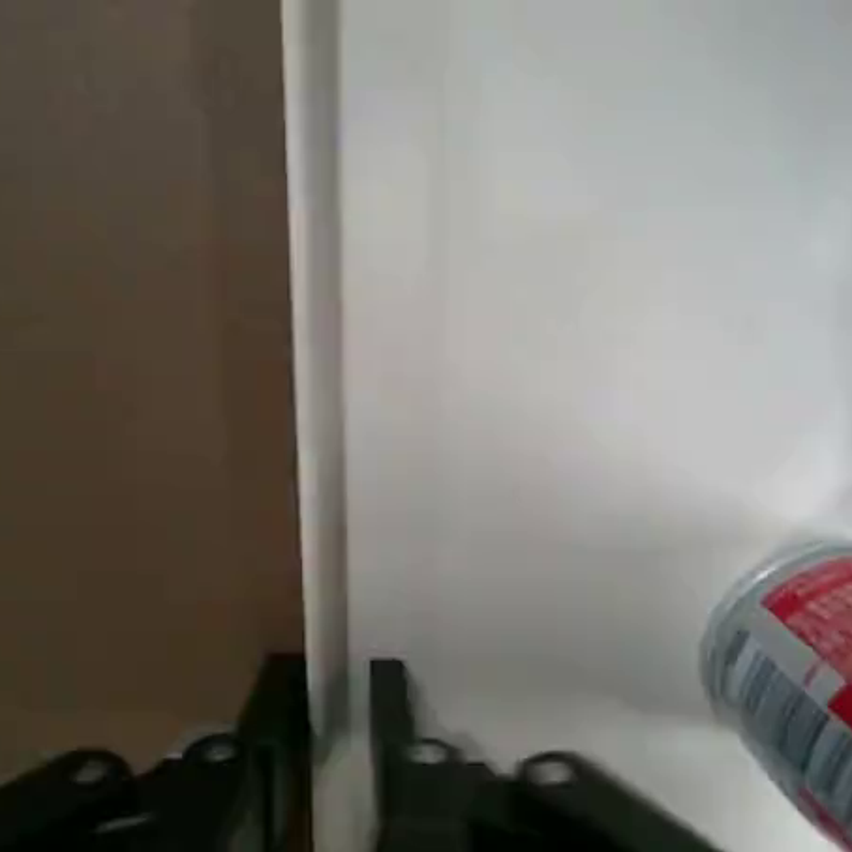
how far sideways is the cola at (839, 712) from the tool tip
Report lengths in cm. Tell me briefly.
Roughly 8.2 cm right for the cola at (839, 712).
